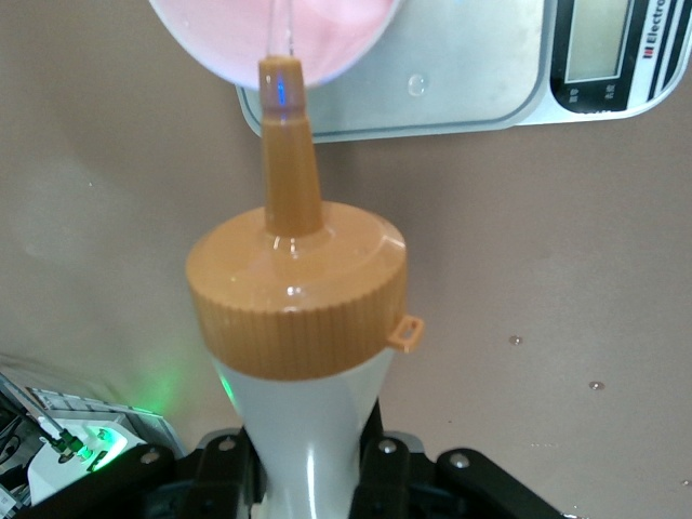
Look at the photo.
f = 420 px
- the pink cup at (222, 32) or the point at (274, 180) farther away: The pink cup at (222, 32).
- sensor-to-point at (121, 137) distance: 29.2 centimetres.
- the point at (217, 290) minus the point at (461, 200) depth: -17.0 centimetres.
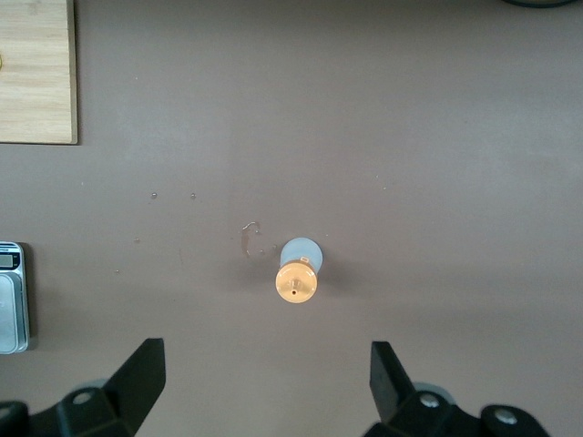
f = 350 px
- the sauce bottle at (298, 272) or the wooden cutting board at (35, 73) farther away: The wooden cutting board.
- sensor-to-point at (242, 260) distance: 61.4 centimetres.
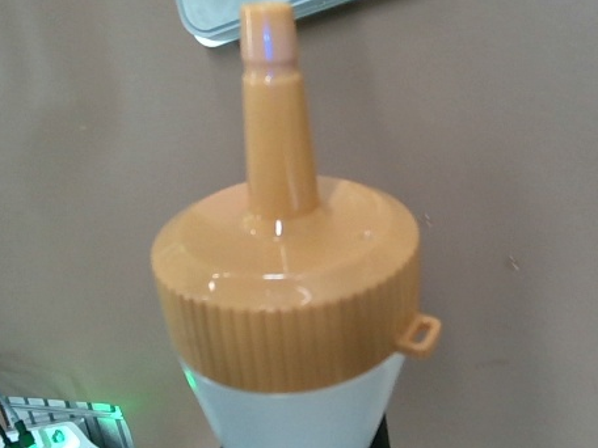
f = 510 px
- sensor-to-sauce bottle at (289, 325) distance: 7.8 centimetres.
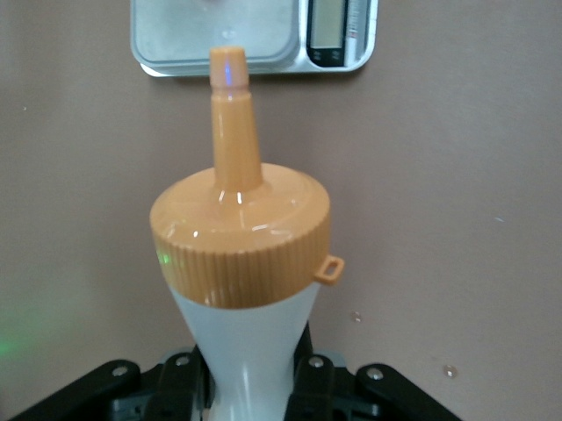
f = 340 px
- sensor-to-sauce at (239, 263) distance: 7.4 centimetres.
